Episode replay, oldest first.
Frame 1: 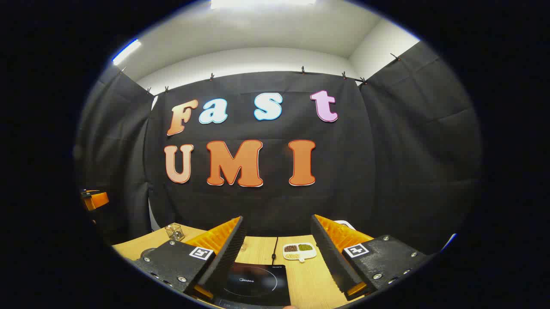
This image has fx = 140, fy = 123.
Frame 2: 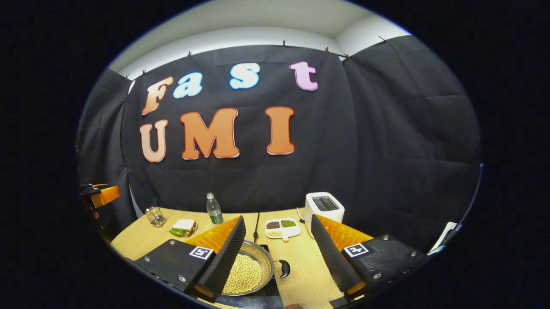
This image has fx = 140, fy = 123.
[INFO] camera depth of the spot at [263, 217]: 65.7 centimetres
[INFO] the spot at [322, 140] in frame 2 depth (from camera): 78.7 centimetres
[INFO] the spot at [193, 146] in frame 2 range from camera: 69.2 centimetres
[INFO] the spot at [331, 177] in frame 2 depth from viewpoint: 81.4 centimetres
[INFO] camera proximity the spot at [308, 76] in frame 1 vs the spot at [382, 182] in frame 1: The spot at [382, 182] in frame 1
